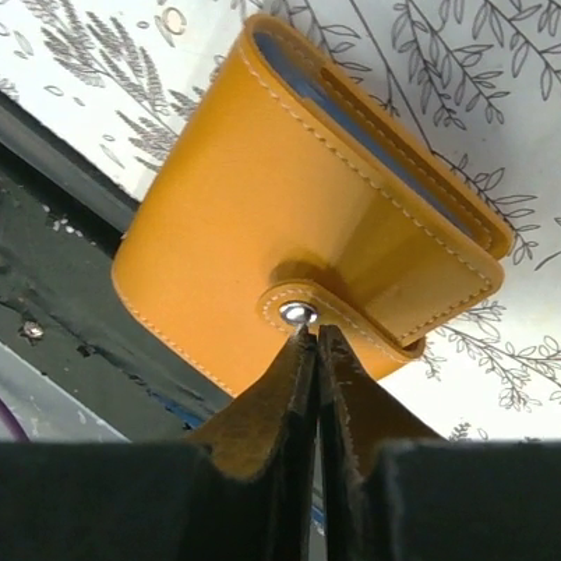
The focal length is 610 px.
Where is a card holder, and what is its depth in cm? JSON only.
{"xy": [304, 208], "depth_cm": 13.5}
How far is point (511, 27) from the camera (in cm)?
10.9
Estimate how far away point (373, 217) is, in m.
0.13
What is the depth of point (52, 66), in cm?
16.7
